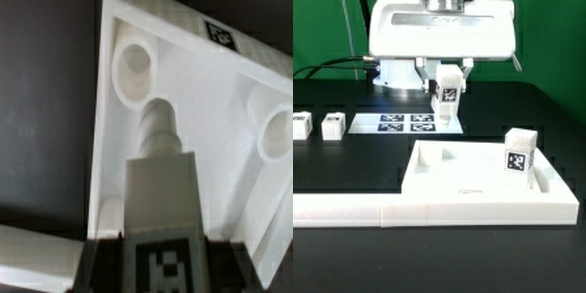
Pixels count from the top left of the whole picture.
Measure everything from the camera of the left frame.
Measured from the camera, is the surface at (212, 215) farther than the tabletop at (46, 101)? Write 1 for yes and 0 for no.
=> 1
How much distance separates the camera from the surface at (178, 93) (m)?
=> 0.180 metres
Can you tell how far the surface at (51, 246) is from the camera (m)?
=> 0.245 metres
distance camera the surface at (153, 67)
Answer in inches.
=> 5.7 inches
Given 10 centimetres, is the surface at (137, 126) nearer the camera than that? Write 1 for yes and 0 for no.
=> 0
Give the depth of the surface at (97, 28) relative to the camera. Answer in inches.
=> 6.5 inches
